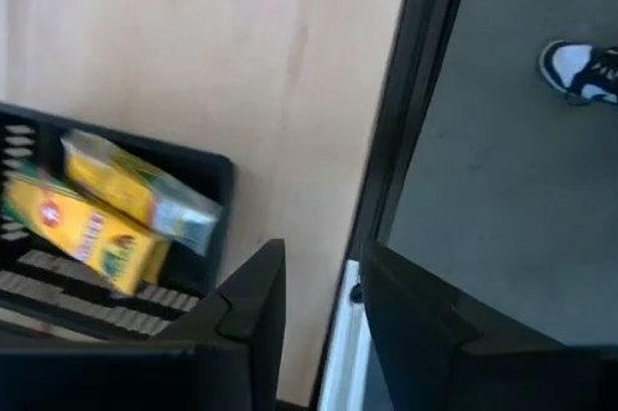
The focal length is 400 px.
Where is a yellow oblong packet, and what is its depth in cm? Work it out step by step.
Location: (99, 237)
Endpoints: (5, 189), (158, 273)
Size in the image = √((158 − 5)² + (273 − 189)²) = 175 px
True size ≈ 10.3 cm
Distance from the camera = focal length × true size / size in the image = 400 × 10.3 / 175 = 23.5 cm
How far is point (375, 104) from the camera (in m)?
0.216
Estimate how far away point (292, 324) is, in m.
0.252
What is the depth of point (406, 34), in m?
0.206
